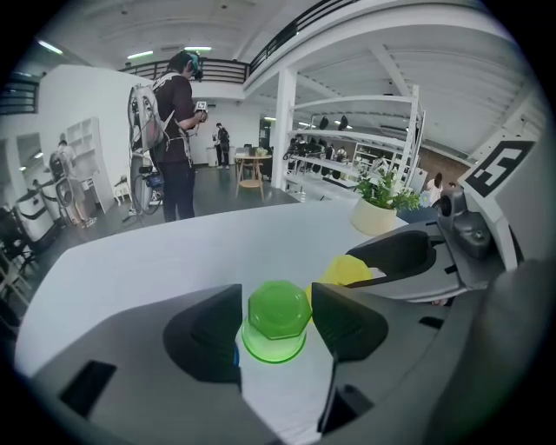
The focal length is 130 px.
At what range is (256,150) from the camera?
76.15 inches

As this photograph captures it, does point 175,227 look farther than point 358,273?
Yes

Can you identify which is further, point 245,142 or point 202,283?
point 245,142

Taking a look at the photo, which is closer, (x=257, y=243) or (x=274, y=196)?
(x=257, y=243)

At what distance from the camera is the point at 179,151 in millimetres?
779

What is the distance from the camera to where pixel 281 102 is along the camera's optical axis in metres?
2.019

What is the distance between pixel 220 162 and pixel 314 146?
12.946ft

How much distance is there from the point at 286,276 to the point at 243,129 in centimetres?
626.2

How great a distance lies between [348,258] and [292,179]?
257.9 centimetres

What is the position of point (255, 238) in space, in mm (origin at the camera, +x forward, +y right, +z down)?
(273, -41, 42)

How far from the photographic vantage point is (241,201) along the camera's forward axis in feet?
7.192

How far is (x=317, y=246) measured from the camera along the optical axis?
0.869 feet

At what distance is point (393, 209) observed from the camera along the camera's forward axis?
28.8 cm

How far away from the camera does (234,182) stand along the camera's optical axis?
9.781ft

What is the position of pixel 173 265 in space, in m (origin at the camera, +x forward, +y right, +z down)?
(0.189, -0.178, 0.082)

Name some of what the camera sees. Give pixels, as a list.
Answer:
- upside-down green cup (276, 320)

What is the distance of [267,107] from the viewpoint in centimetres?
480.3

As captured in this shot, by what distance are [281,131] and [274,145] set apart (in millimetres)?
326
